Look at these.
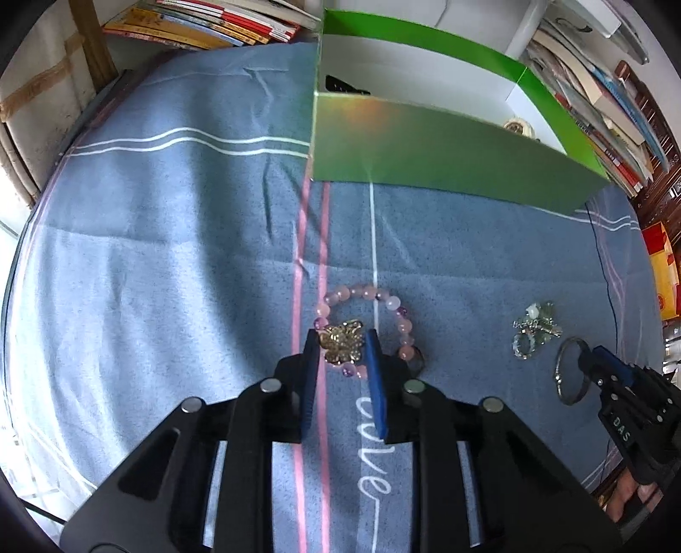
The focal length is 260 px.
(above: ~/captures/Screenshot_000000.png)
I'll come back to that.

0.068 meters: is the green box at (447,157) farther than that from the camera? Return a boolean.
true
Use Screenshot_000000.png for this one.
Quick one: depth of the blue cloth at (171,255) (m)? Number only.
0.143
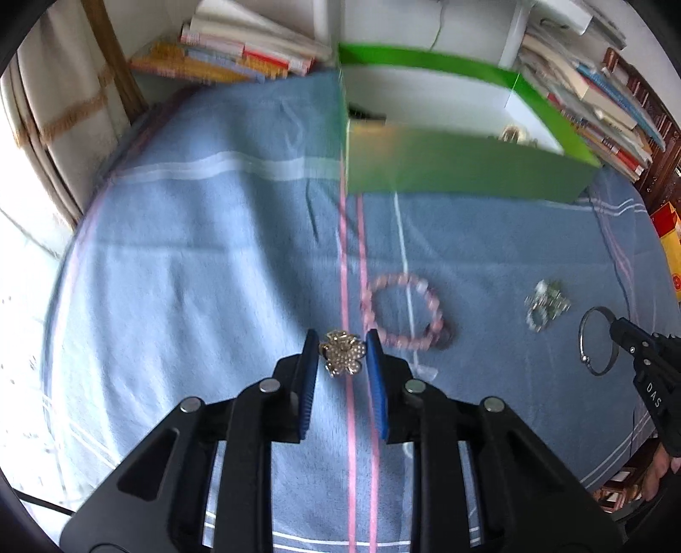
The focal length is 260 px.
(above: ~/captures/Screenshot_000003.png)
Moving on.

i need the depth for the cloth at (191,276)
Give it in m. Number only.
0.185
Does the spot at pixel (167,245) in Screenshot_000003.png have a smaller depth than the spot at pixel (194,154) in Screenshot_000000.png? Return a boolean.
false
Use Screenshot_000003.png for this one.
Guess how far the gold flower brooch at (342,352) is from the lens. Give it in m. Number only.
0.122
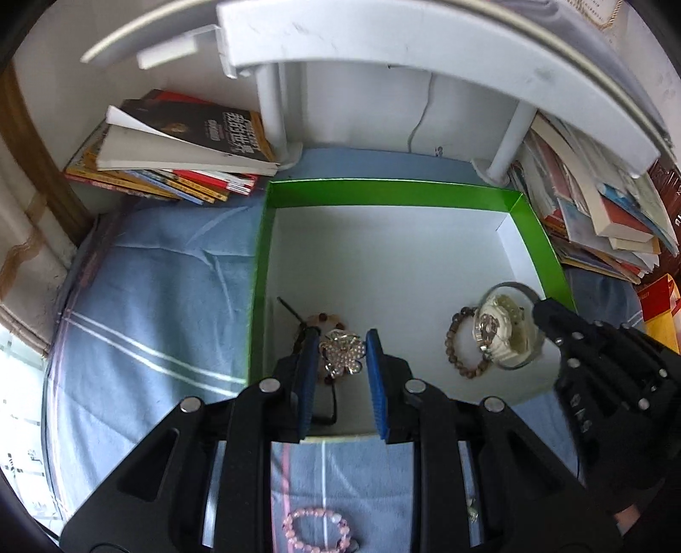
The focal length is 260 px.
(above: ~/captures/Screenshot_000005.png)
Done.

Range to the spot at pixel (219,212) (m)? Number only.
0.284
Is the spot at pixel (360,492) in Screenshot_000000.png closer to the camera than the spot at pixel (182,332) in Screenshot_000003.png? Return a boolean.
true
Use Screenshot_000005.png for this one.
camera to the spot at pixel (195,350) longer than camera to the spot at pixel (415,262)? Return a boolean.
false
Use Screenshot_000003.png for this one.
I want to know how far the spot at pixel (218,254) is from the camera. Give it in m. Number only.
0.192
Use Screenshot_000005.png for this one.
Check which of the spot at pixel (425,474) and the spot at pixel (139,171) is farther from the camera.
spot at pixel (139,171)
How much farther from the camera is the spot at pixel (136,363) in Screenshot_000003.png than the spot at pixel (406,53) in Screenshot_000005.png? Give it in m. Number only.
0.091
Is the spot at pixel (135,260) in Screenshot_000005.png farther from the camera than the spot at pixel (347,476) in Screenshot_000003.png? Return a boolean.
true
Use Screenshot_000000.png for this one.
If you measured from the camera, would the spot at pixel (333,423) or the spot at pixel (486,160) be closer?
spot at pixel (333,423)
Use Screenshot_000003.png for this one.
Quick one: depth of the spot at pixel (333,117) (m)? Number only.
0.260
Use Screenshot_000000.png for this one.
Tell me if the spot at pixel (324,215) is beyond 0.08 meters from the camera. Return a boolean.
true
